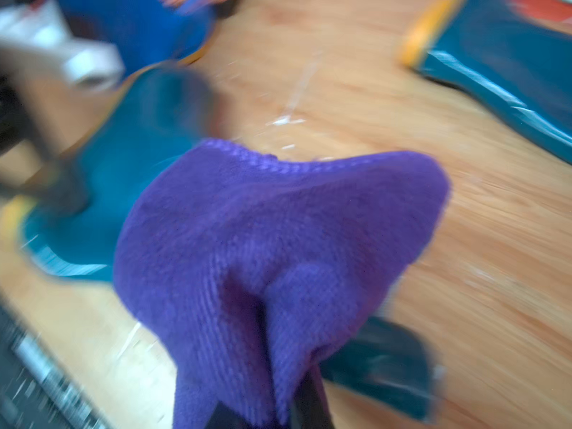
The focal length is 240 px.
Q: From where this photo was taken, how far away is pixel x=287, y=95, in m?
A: 0.346
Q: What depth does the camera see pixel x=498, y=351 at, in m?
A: 0.212
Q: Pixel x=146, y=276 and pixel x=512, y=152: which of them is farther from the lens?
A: pixel x=512, y=152
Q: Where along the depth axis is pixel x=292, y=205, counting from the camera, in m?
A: 0.071
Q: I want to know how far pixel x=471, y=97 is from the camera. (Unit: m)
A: 0.332
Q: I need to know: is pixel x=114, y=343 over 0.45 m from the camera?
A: Nope.
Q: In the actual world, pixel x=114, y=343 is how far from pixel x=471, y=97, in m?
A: 0.495
